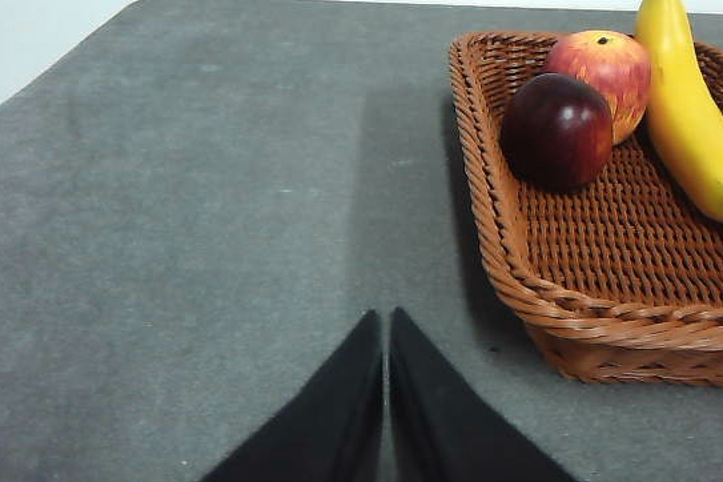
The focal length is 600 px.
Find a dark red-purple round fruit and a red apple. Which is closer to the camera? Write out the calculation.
Dark red-purple round fruit: at (558, 124), depth ≈ 32.9 cm
Red apple: at (603, 57), depth ≈ 36.9 cm
Depths: 32.9 < 36.9
Answer: dark red-purple round fruit
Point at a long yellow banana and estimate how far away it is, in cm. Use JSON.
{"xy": [701, 148], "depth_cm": 33.8}
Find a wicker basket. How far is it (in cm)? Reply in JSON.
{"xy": [630, 288], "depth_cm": 29.2}
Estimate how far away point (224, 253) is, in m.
0.32
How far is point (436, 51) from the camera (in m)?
0.58
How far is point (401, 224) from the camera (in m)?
0.34
